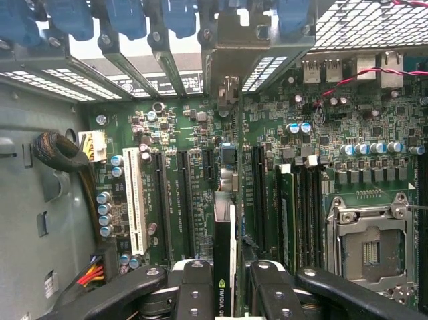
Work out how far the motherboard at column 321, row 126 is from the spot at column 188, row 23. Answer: 0.159m
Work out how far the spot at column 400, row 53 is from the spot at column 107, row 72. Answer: 0.200m
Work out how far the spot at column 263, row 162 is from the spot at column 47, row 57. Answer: 0.160m
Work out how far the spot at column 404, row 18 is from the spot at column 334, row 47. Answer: 0.042m
